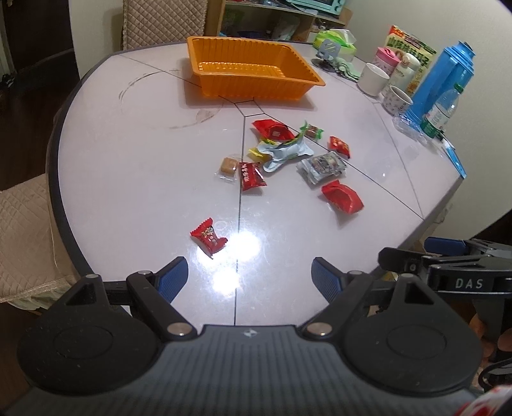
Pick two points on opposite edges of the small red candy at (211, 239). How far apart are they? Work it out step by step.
Actual size: about 3.9 cm
Edge pixels: (200, 225), (220, 250)
Size in pixels = sqrt((220 - 200)^2 + (250 - 225)^2) = 32 px
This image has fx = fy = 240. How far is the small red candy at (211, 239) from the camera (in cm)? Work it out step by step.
Distance = focal length * actual size / size in pixels = 240 * 3.9 / 32 = 29.2 cm
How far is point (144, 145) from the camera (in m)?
0.34
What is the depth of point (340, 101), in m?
0.55
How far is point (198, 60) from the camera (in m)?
0.50
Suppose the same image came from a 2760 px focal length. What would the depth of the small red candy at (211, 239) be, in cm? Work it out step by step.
Distance = focal length * actual size / size in pixels = 2760 * 3.9 / 32 = 336.4 cm
